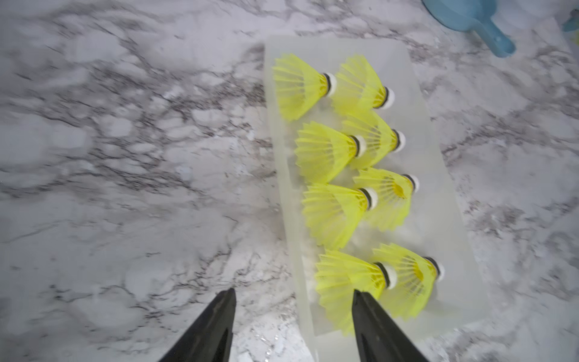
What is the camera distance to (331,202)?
0.19m

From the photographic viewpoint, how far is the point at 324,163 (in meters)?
0.20

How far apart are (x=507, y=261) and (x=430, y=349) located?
0.529ft

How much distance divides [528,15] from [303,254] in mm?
529

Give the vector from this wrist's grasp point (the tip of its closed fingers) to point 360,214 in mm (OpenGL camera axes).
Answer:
(63, 24, -94)

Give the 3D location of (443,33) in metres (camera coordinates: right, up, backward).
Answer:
(0.258, 0.242, -0.348)

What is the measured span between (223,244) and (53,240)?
0.14 meters

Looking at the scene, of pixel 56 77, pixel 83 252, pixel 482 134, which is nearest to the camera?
pixel 83 252

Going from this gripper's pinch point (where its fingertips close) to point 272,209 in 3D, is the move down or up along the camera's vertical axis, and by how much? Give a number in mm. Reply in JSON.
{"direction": "up", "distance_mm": 25}

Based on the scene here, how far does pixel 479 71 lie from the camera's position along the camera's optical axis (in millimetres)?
344

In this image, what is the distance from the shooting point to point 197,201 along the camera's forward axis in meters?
0.21

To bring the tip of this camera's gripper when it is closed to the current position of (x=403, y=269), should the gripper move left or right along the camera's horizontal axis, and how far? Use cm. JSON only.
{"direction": "right", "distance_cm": 10.4}

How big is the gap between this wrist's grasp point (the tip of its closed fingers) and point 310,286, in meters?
0.12

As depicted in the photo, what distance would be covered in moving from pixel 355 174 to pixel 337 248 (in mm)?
86

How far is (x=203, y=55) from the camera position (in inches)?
9.73

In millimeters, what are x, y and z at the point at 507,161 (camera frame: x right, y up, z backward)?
(328, 33, -310)

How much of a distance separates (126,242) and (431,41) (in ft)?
1.62

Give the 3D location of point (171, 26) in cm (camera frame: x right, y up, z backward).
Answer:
(-14.8, 18.0, -24.7)

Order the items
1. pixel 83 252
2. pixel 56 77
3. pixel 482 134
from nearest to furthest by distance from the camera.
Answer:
pixel 83 252, pixel 56 77, pixel 482 134

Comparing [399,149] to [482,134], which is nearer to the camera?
[399,149]

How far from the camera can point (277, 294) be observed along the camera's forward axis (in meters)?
0.20

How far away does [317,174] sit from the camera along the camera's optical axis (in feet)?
0.69

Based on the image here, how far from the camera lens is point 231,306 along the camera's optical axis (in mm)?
94

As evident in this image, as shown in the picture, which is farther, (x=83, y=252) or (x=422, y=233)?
(x=422, y=233)

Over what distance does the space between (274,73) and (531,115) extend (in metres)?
0.45

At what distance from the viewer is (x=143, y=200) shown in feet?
0.65

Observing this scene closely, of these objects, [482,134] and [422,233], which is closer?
[422,233]
